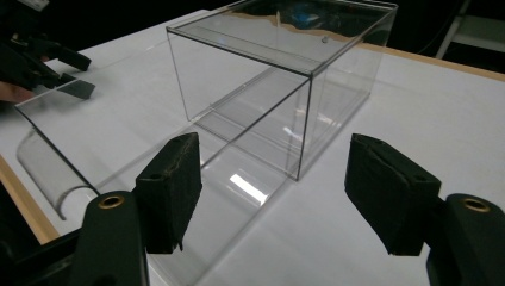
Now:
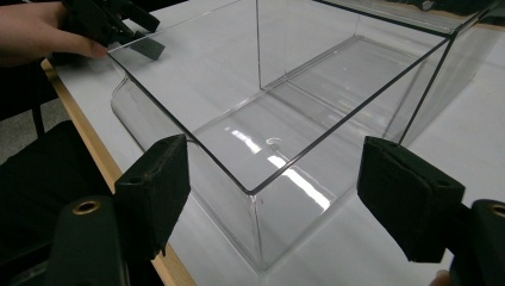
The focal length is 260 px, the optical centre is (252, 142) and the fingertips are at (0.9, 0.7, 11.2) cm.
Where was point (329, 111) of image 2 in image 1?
[251, 136]
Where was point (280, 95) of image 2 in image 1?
[207, 125]
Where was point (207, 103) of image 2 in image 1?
[138, 138]
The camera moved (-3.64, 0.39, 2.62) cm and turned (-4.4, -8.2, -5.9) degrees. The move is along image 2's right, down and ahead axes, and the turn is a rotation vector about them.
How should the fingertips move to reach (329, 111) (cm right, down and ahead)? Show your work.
Same point in image 1: (251, 136)
Lens distortion: small
Corrected for the turn = (251, 136) rotated by (4.4, 8.2, 5.9) degrees = (290, 118)
Shift in x = 290 - 329 = -39 px
Pixels from centre = 290 - 252 = 38 px
Depth = (focal length * move right - pixels from centre * move ahead) / shift = (260 * (-3.64) - 38 * 2.62) / (-39) = (-946.4 - 99.56) / (-39) = -1045.96 / (-39) = 26.8 cm
Right of the camera = (x - centre x) * depth / focal length = (329 - 252) * 26.8 / 260 = 7.9 cm
Down from the camera = (y - centre y) * depth / focal length = (111 - 142) * 26.8 / 260 = -3.2 cm
From the fingertips = (right, down, depth) - fingertips = (7.9, -3.2, 26.8) - (0.9, 0.7, 11.2) = (7.0, -3.9, 15.6) cm
Between the fingers? no
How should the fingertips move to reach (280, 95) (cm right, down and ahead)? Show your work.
Same point in image 1: (207, 125)
Lens distortion: small
Corrected for the turn = (207, 125) rotated by (4.4, 8.2, 5.9) degrees = (247, 103)
Shift in x = 247 - 280 = -33 px
Pixels from centre = 247 - 252 = -5 px
Depth = (focal length * move right - pixels from centre * move ahead) / shift = (260 * (-3.64) - (-5) * 2.62) / (-33) = (-946.4 - (-13.1)) / (-33) = -933.3 / (-33) = 28.3 cm
Right of the camera = (x - centre x) * depth / focal length = (280 - 252) * 28.3 / 260 = 3.0 cm
Down from the camera = (y - centre y) * depth / focal length = (95 - 142) * 28.3 / 260 = -5.1 cm
From the fingertips = (right, down, depth) - fingertips = (3.0, -5.1, 28.3) - (0.9, 0.7, 11.2) = (2.1, -5.8, 17.1) cm
Between the fingers? no
